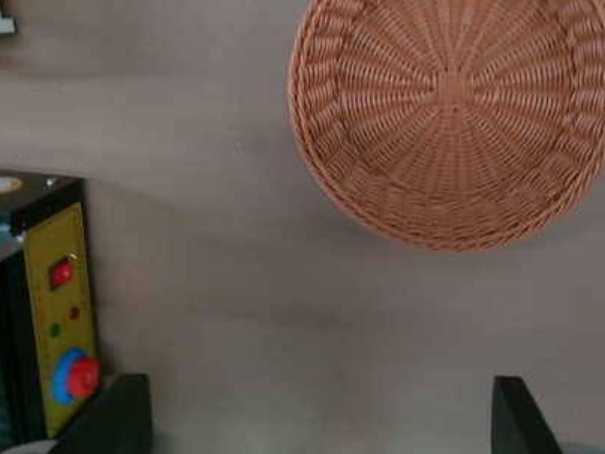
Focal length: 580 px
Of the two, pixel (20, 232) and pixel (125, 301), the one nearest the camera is pixel (20, 232).
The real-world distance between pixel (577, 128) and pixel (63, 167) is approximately 53 cm.
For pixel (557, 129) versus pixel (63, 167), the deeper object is pixel (63, 167).
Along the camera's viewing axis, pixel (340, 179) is 55 cm out.
